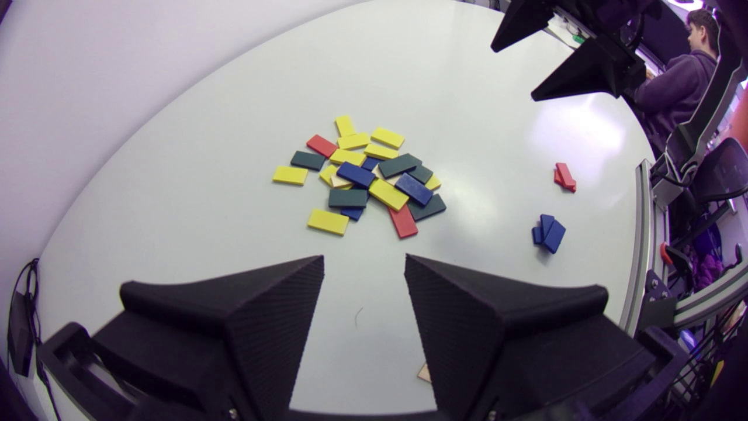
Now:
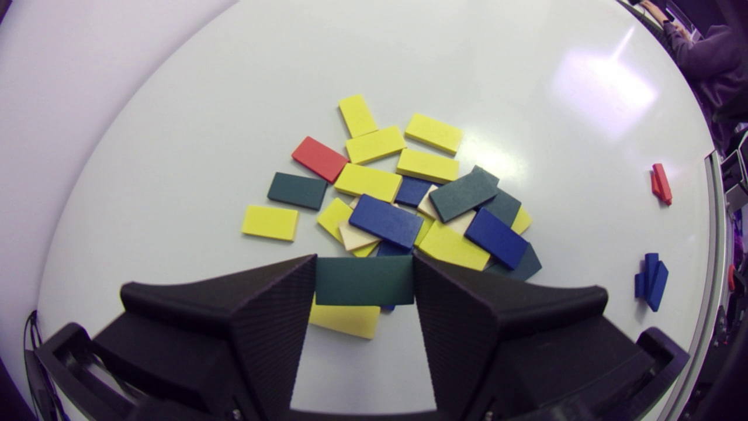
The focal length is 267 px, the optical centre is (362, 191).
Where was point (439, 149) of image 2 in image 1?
[389, 145]
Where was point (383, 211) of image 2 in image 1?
[354, 169]
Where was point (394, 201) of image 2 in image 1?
[360, 166]
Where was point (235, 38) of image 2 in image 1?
[268, 69]
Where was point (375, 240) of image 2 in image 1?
[349, 183]
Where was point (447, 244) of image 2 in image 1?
[385, 189]
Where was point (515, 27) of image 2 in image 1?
[458, 78]
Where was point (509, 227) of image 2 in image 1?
[424, 184]
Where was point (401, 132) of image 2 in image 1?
[369, 136]
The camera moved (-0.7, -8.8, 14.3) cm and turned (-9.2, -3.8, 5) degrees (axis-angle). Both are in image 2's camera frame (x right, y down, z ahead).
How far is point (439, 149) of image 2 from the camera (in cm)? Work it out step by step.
In image 1: (389, 145)
Lens distortion: small
Corrected for the turn = (389, 145) rotated by (9.2, 3.8, -5) degrees = (402, 95)
Shift in y = 95 - 149 = -54 px
Pixels from centre = 95 - 191 = -96 px
Depth = (focal length * move down - pixels from centre * move ahead) / shift = (267 * (-8.8) - (-96) * 14.3) / (-54) = (-2349.6 - (-1372.8)) / (-54) = -976.8 / (-54) = 18.1 cm
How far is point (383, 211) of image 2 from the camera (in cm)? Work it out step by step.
In image 1: (354, 169)
Lens distortion: small
Corrected for the turn = (354, 169) rotated by (9.2, 3.8, -5) degrees = (368, 125)
Shift in y = 125 - 211 = -86 px
Pixels from centre = 125 - 191 = -66 px
Depth = (focal length * move down - pixels from centre * move ahead) / shift = (267 * (-8.8) - (-66) * 14.3) / (-86) = (-2349.6 - (-943.8)) / (-86) = -1405.8 / (-86) = 16.3 cm
